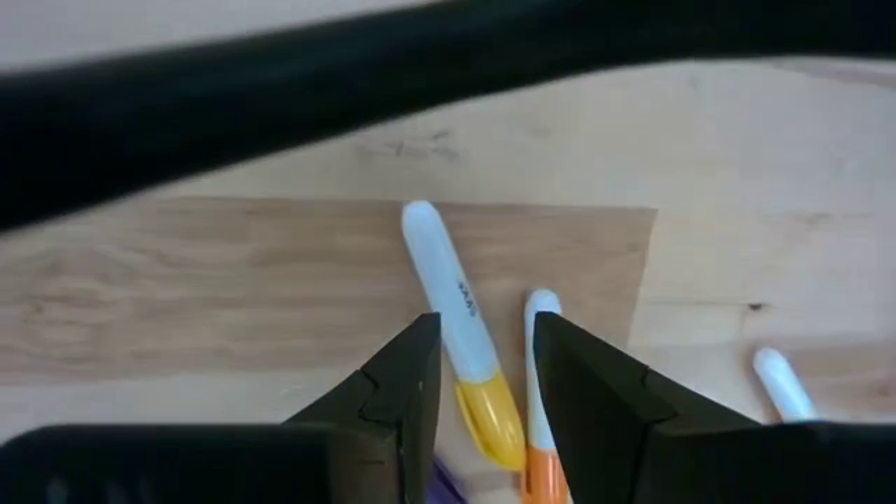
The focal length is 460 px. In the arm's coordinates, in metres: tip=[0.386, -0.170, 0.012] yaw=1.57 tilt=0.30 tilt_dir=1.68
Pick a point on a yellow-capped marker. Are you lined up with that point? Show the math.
Yellow-capped marker: at (461, 329)
Going straight down, the gripper lands at: (476, 315)
Error right in the picture: about -0.005 m
Error up in the picture: about -0.003 m
Picture right, in the arm's axes = (cos(yaw), sin(yaw)) = (cos(1.57), sin(1.57)) = (0.001, 1.000)
Picture up, in the arm's axes = (-sin(yaw), cos(yaw)) = (-1.000, 0.001)
Move = error right * picture right + error up * picture up = -0.005 * (0.001, 1.000) + (-0.003) * (-1.000, 0.001) = (0.003, -0.005) m
Target = tip + move = (0.386, -0.170) + (0.003, -0.005) = (0.389, -0.175) m
Length of the move = sqrt(0.003^2 + (-0.005)^2) = 0.006 m
Lined up (within 0.02 m)? 0.006 < 0.02, so yes
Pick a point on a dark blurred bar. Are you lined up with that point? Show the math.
Dark blurred bar: at (350, 84)
Going straight down, the gripper lands at: (476, 315)
Error right in the picture: about -0.028 m
Error up in the picture: about 0.057 m
Picture right, in the arm's axes = (cos(yaw), sin(yaw)) = (cos(1.57), sin(1.57)) = (0.001, 1.000)
Picture up, in the arm's axes = (-sin(yaw), cos(yaw)) = (-1.000, 0.001)
Move = error right * picture right + error up * picture up = -0.028 * (0.001, 1.000) + 0.057 * (-1.000, 0.001) = (-0.057, -0.028) m
Target = tip + move = (0.386, -0.170) + (-0.057, -0.028) = (0.329, -0.198) m
Length of the move = sqrt((-0.057)^2 + (-0.028)^2) = 0.064 m
Lined up (within 0.02 m)? 0.064 >= 0.02, so no
